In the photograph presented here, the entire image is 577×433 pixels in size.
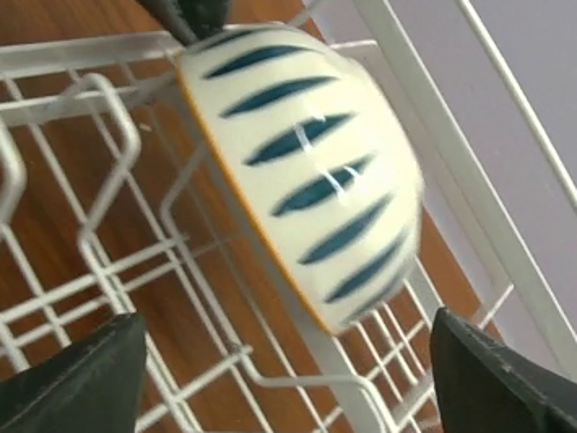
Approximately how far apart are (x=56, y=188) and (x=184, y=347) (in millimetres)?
87

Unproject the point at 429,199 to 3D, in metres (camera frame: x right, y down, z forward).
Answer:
(0.109, -0.013, 0.494)

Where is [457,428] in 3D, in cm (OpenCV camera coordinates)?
(3.4, 4.2, 12.5)

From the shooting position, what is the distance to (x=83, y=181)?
27.6 cm

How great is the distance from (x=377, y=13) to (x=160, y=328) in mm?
176

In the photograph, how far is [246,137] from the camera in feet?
0.596

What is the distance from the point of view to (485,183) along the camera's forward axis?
29.7 centimetres

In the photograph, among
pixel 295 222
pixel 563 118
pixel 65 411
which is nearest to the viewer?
pixel 65 411

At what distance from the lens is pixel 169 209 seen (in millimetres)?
296

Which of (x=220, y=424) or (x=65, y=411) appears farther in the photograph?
(x=220, y=424)

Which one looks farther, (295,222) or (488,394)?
(295,222)

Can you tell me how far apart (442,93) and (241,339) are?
25.1 centimetres

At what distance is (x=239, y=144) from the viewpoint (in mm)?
181

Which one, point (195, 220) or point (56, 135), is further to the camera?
point (195, 220)

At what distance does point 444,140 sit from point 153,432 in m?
0.183

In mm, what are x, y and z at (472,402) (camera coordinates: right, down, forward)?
(33, 34, 114)

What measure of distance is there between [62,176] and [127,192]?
0.041 meters

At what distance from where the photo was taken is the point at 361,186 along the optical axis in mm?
187

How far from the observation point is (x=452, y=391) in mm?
128

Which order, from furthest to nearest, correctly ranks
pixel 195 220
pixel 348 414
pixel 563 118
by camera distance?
pixel 563 118
pixel 195 220
pixel 348 414

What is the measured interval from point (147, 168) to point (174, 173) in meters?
0.016

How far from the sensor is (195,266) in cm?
29.9

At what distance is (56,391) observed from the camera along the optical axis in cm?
9.5
